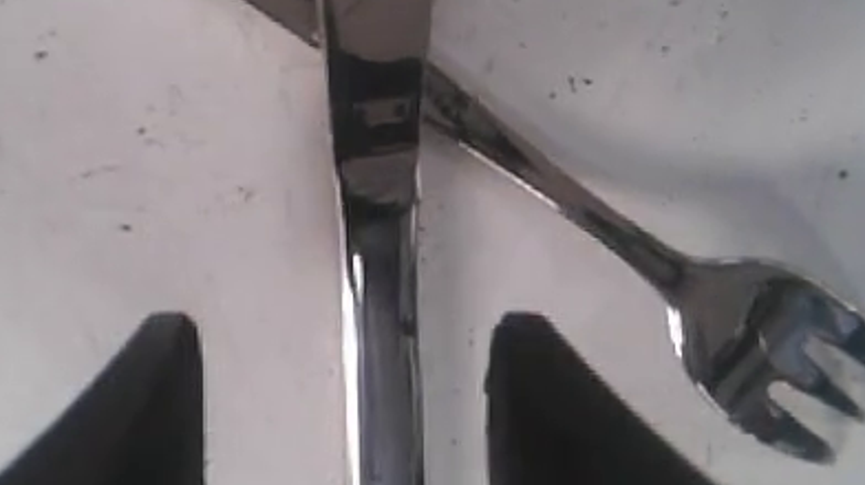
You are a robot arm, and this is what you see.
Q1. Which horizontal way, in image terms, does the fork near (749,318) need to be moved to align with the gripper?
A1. Left.

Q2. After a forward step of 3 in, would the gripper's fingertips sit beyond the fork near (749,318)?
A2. Yes.

